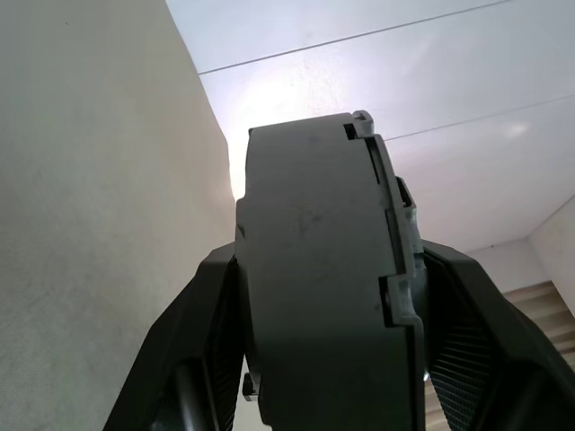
What's the 3D distance the spot at pixel (390,333) to the lid at (395,260)? (in mm)
-> 14 mm.
Given the lid at (395,260) and the spot at pixel (402,79), return the one closer to the camera.
A. the lid at (395,260)
B. the spot at pixel (402,79)
-> A
Of the spot at pixel (385,160) and the spot at pixel (207,75), which is a longer way from the camera?
A. the spot at pixel (385,160)
B. the spot at pixel (207,75)
-> B
The spot at pixel (385,160) to the spot at pixel (329,232), how far? (in mm)
-> 24 mm.
Please determine how far apart the spot at pixel (12,230) and the spot at pixel (262,392) are.
A. 162 mm
B. 306 mm
C. 85 mm
D. 581 mm
-> A
Give me the range from the camera to the spot at pixel (329,232).
A. 159 mm
B. 74 mm
-> B
